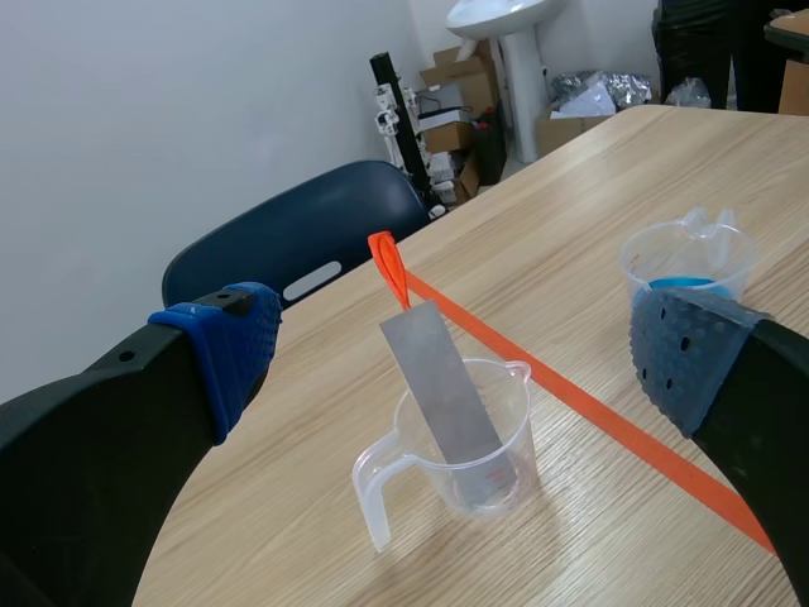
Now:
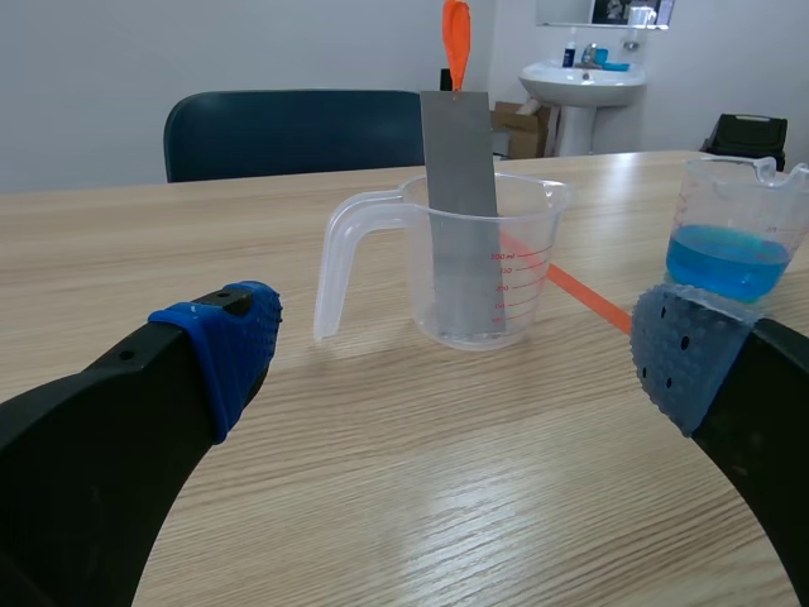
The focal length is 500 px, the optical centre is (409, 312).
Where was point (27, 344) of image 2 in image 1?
out of view
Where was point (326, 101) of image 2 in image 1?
[286, 206]
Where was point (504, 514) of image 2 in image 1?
out of view
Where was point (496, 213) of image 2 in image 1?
[476, 392]
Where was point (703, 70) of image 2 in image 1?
out of view
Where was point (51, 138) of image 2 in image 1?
[60, 298]
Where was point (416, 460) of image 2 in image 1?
out of view
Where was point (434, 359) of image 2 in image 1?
[471, 532]
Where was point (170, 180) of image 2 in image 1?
hidden
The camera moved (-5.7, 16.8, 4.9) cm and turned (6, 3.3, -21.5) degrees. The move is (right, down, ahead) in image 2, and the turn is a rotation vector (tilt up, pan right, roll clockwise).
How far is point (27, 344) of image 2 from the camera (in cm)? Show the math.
Same point in image 1: out of view, so can't triangulate
Depth by eye ~ 28.3 cm
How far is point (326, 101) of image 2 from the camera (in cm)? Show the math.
Same point in image 1: (286, 206)
Lens distortion: small
Without the rotation = (286, 206) rotated by (-6, -3.3, 21.5) degrees = (296, 215)
Parallax in y = 215 - 101 = 114 px
Pixels from centre = 215 - 312 = -97 px
Depth = (focal length * move down - pixels from centre * move ahead) / parallax = (500 * 16.8 - (-97) * 4.9) / 114 = (8400 - (-475.3)) / 114 = 8875.3 / 114 = 77.9 cm
